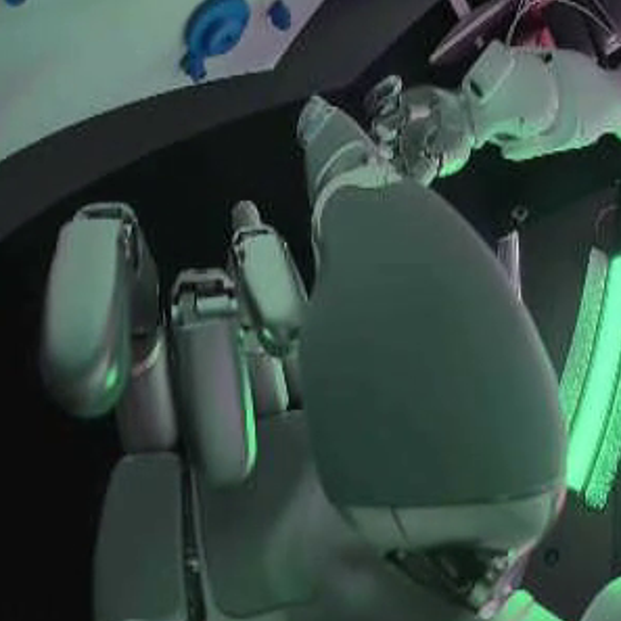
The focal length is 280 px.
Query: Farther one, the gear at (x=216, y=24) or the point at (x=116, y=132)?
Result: The farther one is the point at (x=116, y=132).
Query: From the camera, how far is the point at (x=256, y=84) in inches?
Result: 14.4 in, roughly.
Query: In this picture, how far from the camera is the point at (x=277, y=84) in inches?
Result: About 16.4 in.
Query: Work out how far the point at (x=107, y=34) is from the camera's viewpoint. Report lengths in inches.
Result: Approximately 4.9 in.
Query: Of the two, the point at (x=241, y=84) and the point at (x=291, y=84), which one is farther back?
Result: The point at (x=291, y=84).
